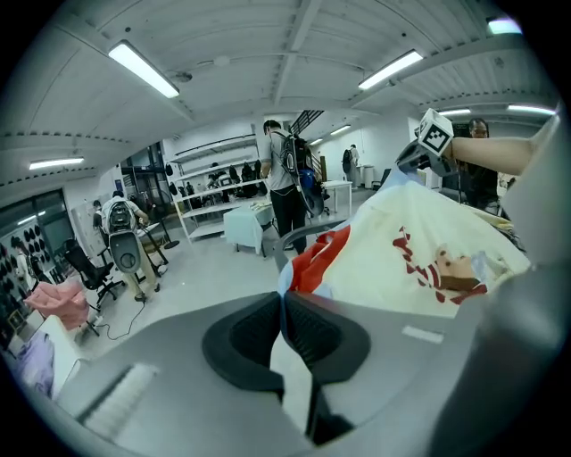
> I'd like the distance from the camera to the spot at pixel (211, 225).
The spot at pixel (211, 225) sits about 3148 mm away.
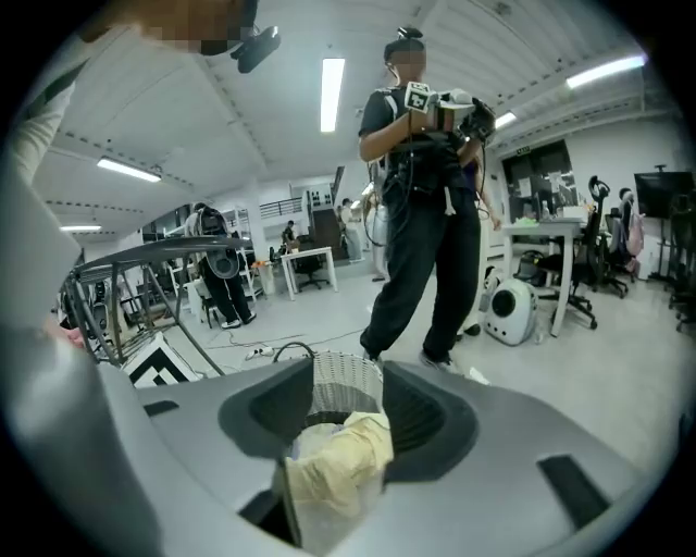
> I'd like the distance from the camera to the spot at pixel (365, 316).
The spot at pixel (365, 316) sits about 1712 mm away.
